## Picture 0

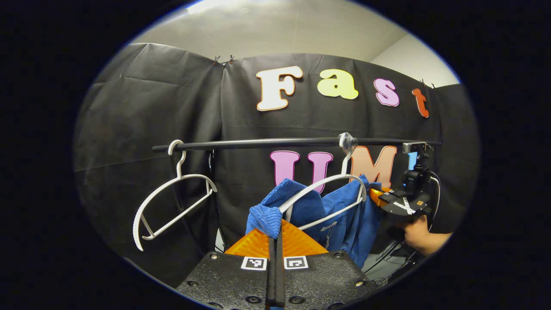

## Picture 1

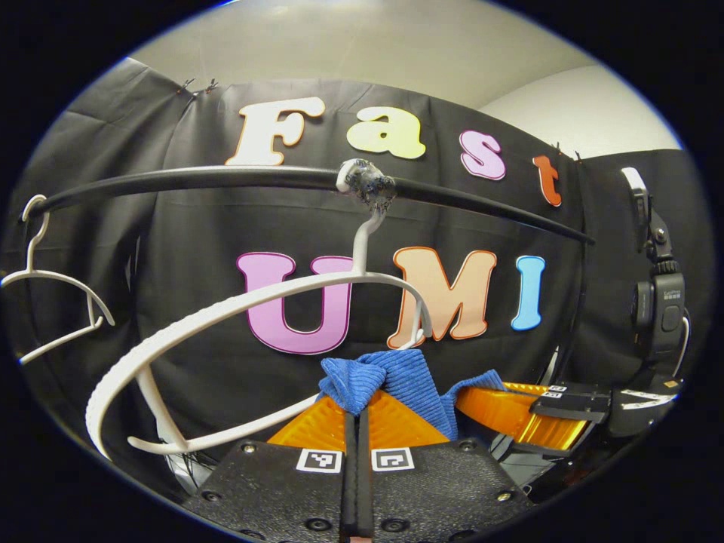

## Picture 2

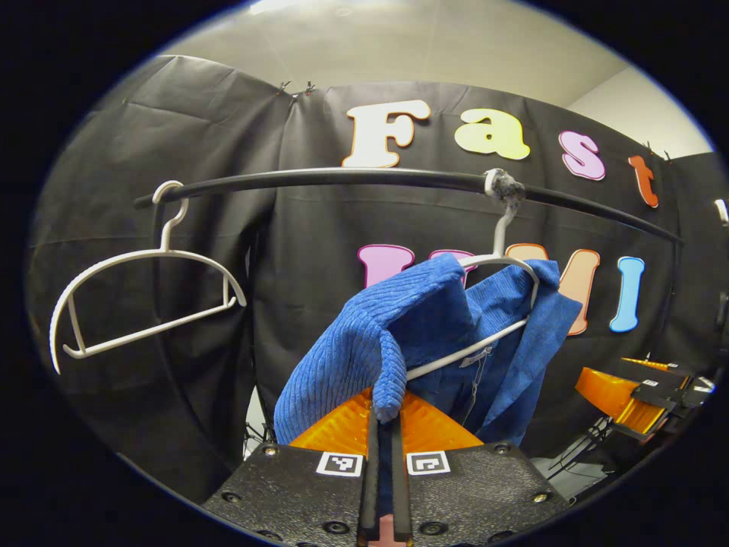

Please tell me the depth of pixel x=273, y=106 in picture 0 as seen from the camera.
27.6 inches

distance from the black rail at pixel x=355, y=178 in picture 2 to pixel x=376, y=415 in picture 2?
7.5 inches

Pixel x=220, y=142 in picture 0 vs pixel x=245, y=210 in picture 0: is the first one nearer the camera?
yes

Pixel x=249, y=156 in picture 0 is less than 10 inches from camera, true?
no

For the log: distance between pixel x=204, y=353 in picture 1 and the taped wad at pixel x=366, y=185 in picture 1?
24.5 inches

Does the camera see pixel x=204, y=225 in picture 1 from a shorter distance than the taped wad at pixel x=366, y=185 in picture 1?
no

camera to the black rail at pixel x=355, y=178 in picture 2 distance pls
7.4 inches

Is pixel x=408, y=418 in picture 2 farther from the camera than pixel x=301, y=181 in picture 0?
no

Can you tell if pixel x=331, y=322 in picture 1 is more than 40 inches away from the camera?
no

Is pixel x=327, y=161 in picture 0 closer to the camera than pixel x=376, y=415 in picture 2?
no

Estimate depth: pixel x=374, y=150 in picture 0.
22.5 inches

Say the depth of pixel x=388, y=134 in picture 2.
25.6 inches

